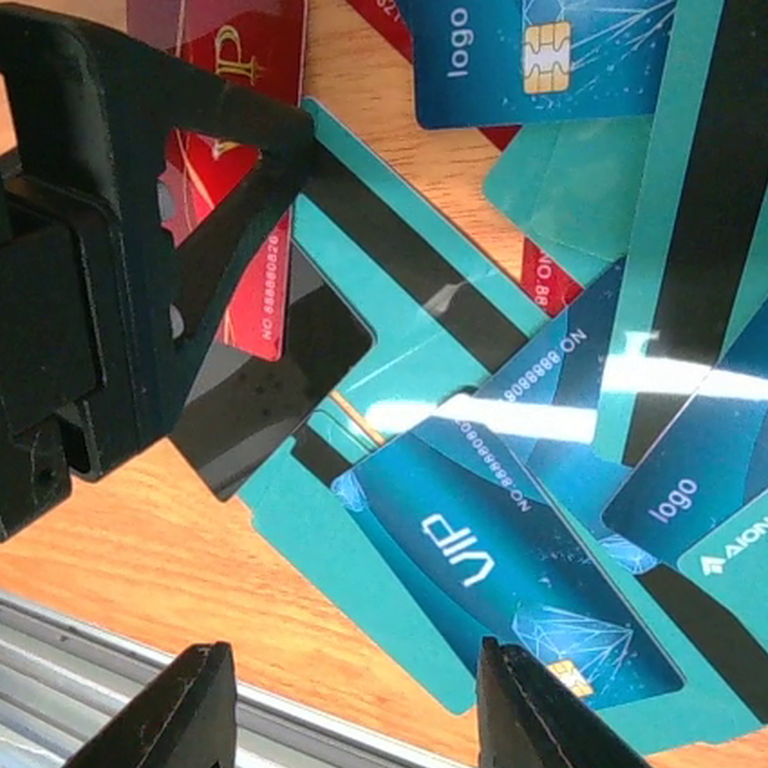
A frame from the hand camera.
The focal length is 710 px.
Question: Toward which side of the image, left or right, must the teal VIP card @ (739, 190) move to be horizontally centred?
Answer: Left.

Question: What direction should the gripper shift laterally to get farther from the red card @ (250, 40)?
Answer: Right.

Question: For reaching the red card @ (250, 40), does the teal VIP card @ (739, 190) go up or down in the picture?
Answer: Up.

